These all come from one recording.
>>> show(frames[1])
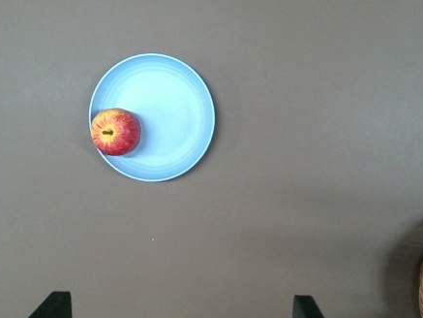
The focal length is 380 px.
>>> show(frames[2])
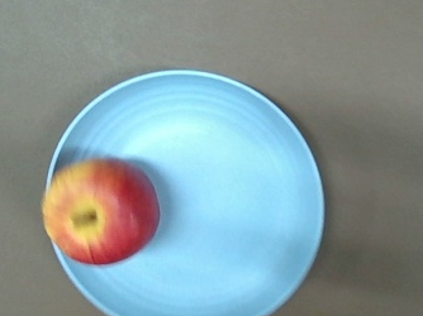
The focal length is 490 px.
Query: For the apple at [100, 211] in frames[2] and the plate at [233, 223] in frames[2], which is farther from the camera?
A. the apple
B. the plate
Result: B.
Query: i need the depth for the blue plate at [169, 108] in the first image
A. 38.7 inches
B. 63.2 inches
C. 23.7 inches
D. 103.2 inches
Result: C.
